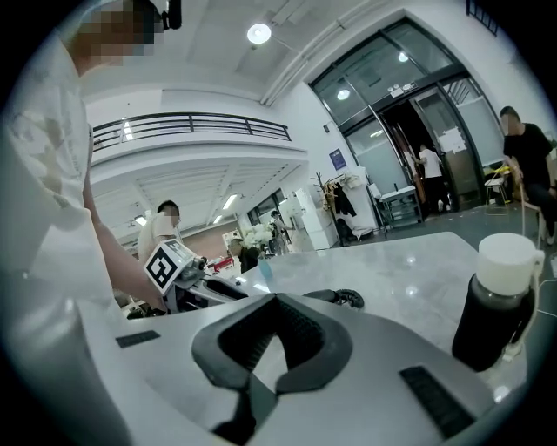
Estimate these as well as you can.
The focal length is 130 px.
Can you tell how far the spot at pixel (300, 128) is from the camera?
2.90 m
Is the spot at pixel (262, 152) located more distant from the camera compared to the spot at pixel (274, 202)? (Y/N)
N
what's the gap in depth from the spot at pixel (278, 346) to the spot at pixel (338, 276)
0.19 m
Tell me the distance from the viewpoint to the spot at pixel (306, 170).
3.12 m
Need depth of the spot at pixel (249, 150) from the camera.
2.16 m
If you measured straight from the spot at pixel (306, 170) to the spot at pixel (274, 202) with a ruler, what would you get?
1.48 m
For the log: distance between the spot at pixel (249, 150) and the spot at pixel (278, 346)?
2.58 m
